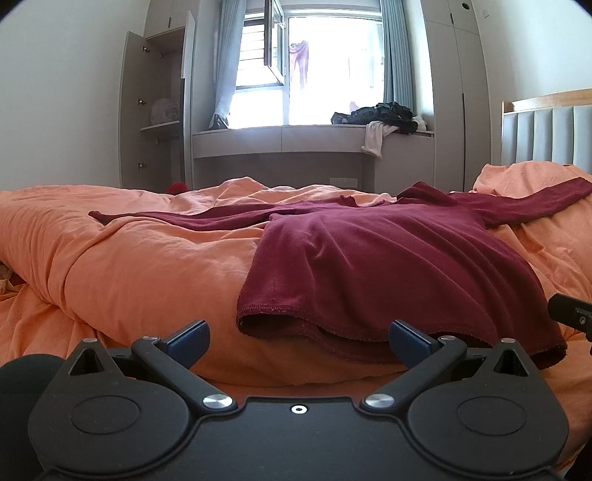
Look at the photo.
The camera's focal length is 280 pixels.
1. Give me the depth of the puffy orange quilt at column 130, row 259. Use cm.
27.4 centimeters
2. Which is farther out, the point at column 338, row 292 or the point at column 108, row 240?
the point at column 108, row 240
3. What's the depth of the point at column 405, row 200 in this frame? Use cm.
58.9 centimeters
